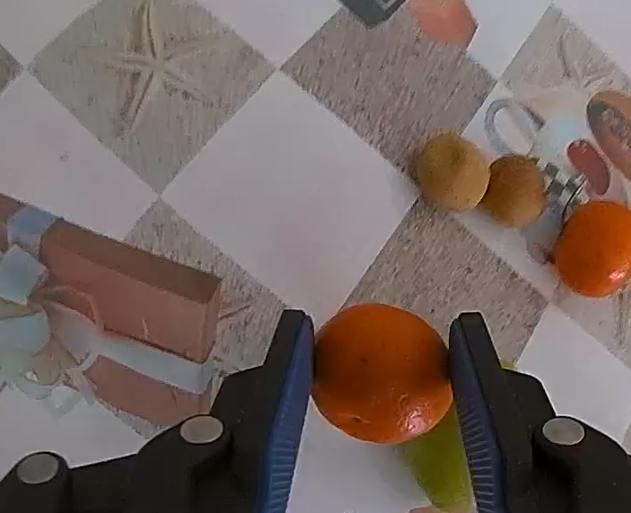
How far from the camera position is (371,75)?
0.640 feet

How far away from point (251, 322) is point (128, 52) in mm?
100

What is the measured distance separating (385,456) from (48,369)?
110 millimetres

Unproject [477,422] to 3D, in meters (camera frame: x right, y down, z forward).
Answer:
(0.026, 0.029, 0.088)

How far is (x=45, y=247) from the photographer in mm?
158

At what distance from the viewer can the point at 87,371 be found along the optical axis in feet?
0.513

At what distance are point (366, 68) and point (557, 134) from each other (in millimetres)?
88

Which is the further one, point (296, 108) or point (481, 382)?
point (296, 108)

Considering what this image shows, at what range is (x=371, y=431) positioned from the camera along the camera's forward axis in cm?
12.6

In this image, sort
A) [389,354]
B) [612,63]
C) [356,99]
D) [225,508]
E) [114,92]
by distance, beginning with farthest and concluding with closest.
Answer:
[612,63] → [356,99] → [114,92] → [389,354] → [225,508]

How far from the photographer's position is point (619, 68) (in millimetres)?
229

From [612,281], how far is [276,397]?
14.6 centimetres

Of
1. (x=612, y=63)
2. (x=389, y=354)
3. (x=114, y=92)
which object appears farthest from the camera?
(x=612, y=63)

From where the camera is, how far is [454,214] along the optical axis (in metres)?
0.195

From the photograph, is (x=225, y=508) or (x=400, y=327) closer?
(x=225, y=508)

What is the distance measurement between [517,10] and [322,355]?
0.606 feet

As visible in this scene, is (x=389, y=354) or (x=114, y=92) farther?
(x=114, y=92)

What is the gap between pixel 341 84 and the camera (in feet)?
0.629

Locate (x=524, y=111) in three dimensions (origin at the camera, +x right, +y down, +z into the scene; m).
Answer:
(0.086, -0.059, 0.211)

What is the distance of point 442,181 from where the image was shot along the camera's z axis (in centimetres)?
17.8

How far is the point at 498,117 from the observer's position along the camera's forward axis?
0.679 ft

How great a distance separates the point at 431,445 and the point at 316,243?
2.90 inches

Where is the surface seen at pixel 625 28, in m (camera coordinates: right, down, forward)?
(0.159, -0.115, 0.234)
